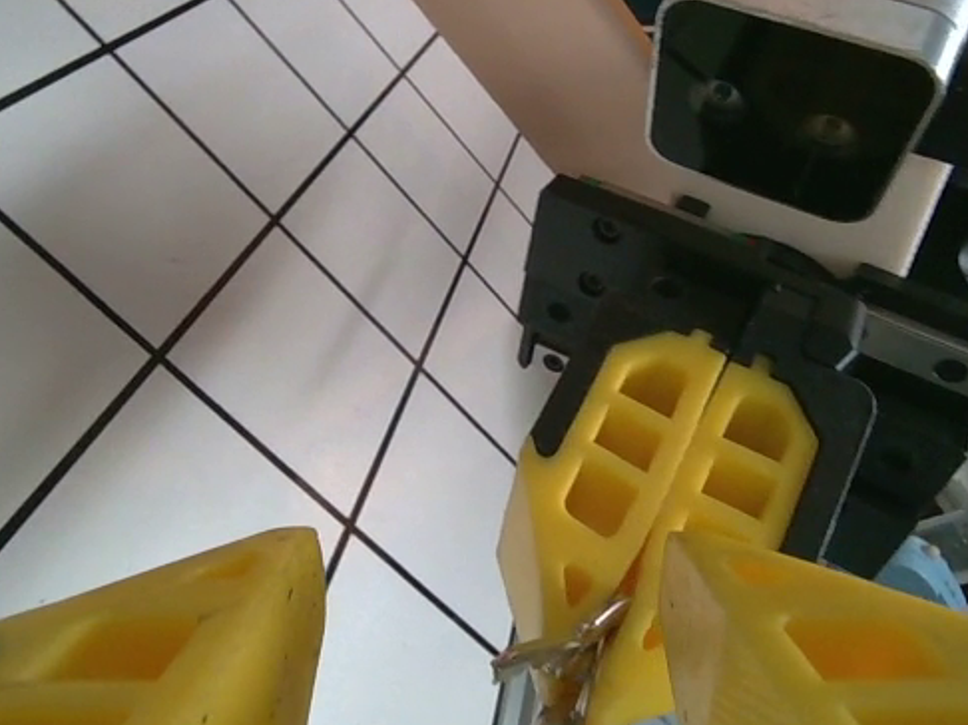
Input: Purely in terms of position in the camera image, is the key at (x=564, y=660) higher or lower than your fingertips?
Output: In the camera image, the key at (x=564, y=660) appears lower than the fingertips.
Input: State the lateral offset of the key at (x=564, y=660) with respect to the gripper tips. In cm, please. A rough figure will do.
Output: 1 centimetre right, more or less.
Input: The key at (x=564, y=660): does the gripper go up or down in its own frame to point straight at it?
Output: Go down.
